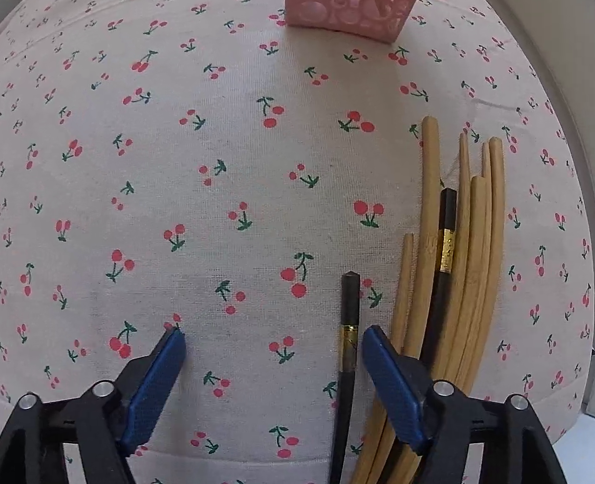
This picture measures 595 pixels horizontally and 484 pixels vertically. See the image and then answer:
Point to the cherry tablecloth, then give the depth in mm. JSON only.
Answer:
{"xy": [135, 163], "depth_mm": 119}

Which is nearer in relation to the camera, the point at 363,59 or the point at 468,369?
the point at 468,369

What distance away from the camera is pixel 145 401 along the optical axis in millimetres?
66

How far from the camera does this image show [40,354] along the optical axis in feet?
0.33

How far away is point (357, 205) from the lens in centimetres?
12.4

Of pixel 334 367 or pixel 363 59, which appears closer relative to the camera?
pixel 334 367

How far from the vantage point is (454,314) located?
0.12 metres

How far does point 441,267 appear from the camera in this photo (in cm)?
12.0

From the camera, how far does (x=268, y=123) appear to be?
4.97 inches

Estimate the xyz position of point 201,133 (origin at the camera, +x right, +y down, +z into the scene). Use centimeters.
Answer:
(-4.4, -5.2, 12.3)

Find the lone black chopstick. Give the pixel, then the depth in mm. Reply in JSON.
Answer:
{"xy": [348, 327], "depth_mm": 115}

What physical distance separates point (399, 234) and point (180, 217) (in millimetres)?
97

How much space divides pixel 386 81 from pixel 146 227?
143mm

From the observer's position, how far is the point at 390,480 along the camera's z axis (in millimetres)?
103

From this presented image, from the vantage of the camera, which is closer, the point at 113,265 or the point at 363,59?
the point at 113,265

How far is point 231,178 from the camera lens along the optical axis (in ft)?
0.40

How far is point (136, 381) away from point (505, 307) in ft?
0.56

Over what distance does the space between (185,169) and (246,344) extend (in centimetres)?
8.2

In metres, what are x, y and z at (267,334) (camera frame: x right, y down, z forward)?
(-0.012, 0.038, 0.114)
